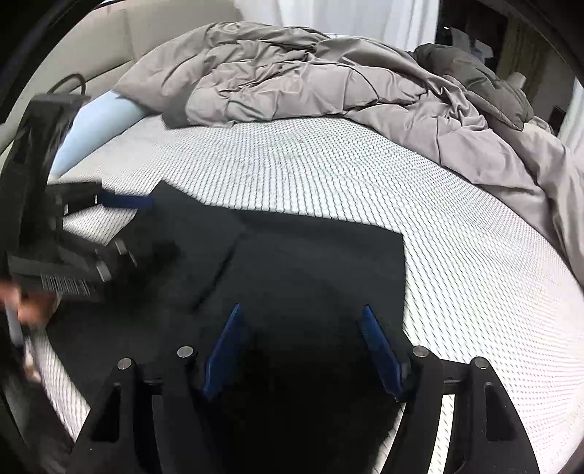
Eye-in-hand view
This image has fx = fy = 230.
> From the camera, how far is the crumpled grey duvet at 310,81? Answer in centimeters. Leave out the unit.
42.8
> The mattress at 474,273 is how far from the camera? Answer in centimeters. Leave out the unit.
20.2
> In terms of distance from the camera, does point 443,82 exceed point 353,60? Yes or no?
No.
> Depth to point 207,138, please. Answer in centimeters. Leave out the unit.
38.7
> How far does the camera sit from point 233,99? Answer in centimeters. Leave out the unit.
42.1
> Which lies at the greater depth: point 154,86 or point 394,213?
point 154,86
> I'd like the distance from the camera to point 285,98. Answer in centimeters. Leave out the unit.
42.5
